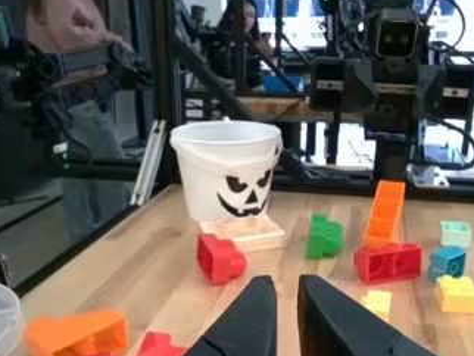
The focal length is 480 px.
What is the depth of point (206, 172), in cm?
60.8
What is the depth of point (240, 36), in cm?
224.5
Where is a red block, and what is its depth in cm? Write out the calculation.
Location: (390, 262)
Opposite edges: (357, 265), (421, 262)
Span in pixels = √((421 - 357)² + (265 - 262)²) = 64 px
True span ≈ 6.9 cm
Distance from the camera = focal length · true span / span in pixels = 480 · 6.9 / 64 = 51.8 cm
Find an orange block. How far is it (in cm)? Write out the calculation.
Location: (69, 339)
Opposite edges: (32, 353), (127, 341)
Span in pixels = √((127 - 32)² + (353 - 341)²) = 96 px
True span ≈ 7.0 cm
Distance from the camera = focal length · true span / span in pixels = 480 · 7.0 / 96 = 35.0 cm
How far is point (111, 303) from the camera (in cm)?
45.7
